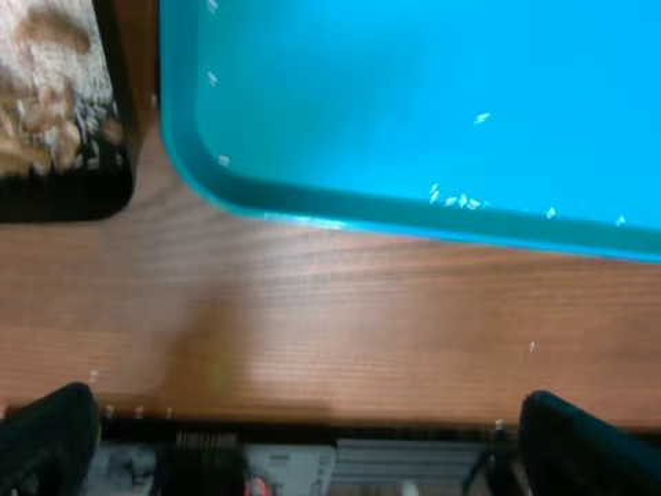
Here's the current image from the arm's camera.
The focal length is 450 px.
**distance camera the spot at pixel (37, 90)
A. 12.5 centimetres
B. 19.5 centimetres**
B

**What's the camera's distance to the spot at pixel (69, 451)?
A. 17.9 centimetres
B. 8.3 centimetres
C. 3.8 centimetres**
B

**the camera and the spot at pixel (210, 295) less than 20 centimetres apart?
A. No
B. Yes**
A

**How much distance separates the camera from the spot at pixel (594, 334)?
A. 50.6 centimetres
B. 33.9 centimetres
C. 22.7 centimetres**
B

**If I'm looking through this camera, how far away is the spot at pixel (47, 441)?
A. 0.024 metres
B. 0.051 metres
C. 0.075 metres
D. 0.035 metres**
C

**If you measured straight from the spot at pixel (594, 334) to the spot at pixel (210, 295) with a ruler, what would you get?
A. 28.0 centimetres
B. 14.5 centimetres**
A

